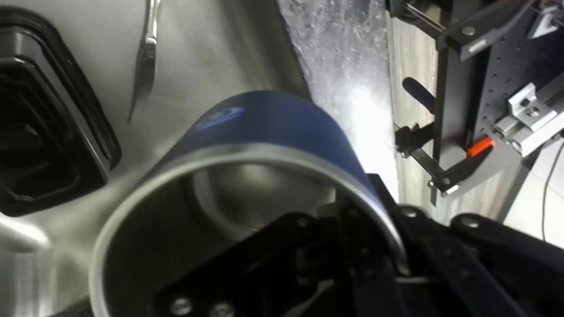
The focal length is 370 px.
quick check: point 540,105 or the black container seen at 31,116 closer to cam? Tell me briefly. The black container seen at 31,116, I think.
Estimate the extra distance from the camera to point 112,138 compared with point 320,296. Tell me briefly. Around 349 millimetres, I think.
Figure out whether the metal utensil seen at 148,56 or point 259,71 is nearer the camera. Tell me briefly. Should be the metal utensil seen at 148,56.
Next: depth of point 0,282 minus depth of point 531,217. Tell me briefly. I'd say -3305 millimetres.
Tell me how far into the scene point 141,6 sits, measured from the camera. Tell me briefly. 353 millimetres.
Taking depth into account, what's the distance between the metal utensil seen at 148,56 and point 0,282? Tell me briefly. roughly 319 millimetres
